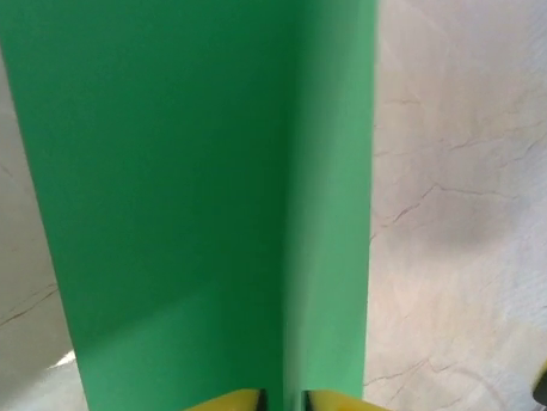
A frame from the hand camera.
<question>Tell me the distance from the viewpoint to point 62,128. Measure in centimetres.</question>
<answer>Around 8.9 cm</answer>
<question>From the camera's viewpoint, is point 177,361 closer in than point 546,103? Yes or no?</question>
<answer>Yes</answer>
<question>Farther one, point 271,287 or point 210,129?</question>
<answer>Point 271,287</answer>
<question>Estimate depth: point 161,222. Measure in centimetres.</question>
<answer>Around 10.6 cm</answer>
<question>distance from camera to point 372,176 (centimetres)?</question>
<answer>Around 15.7 cm</answer>
